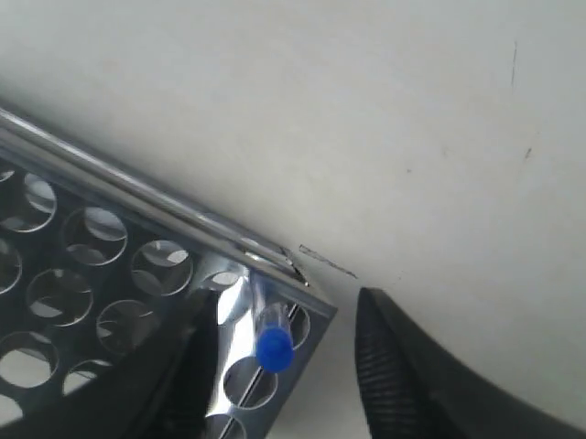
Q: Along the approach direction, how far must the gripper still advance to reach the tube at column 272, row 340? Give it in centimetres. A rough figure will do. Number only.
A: 2
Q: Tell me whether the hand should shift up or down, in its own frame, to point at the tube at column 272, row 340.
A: down
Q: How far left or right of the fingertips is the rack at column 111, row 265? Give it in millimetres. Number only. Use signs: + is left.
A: +64
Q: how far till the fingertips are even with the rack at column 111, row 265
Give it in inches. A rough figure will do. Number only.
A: 2
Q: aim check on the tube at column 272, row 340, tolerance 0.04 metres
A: yes
